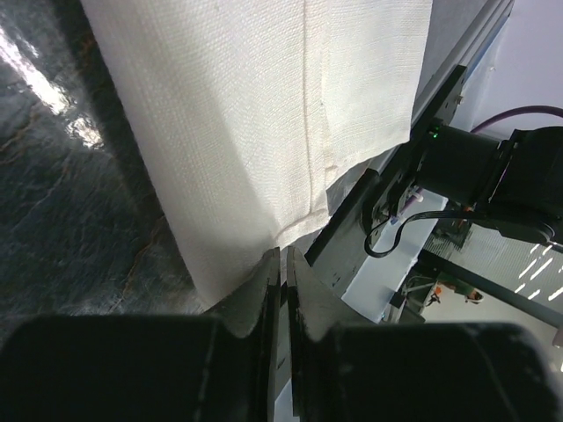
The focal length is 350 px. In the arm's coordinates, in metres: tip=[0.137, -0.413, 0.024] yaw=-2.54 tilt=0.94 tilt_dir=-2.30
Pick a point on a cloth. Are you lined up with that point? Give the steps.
Cloth: pixel (255, 100)
Going straight down, the gripper lands at: (256, 241)
Error right in the picture ≈ -0.003 m
Error up in the picture ≈ 0.068 m
Picture right, in the arm's axes = (cos(yaw), sin(yaw)) = (cos(-2.54), sin(-2.54)) = (-0.824, -0.566)
Picture up, in the arm's axes = (-sin(yaw), cos(yaw)) = (0.566, -0.824)
Move = error right × picture right + error up × picture up = -0.003 × (-0.824, -0.566) + 0.068 × (0.566, -0.824) = (0.041, -0.054) m
Target = tip + move = (0.137, -0.413) + (0.041, -0.054) = (0.178, -0.467) m
Distance to move = √(0.041² + (-0.054)²) = 0.068 m
Lined up (within 0.02 m)? 0.068 ≥ 0.02, so no
